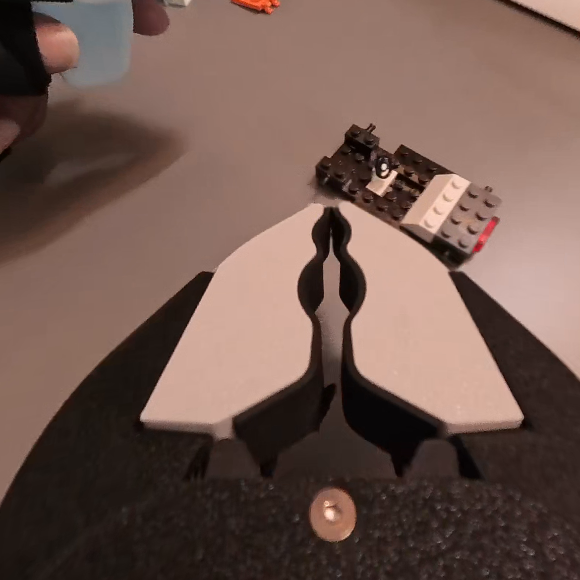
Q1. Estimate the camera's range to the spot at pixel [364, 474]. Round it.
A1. 15 centimeters

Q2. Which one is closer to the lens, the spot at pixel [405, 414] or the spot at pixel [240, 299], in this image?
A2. The spot at pixel [405, 414]

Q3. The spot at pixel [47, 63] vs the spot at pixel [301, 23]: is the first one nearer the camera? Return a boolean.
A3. True

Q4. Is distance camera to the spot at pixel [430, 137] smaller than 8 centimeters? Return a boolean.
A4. False

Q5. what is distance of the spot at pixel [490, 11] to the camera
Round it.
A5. 22 centimeters

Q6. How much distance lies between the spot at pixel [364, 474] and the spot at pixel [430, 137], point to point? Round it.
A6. 16 centimeters

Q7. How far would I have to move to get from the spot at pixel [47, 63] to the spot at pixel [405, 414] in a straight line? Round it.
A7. 15 centimeters

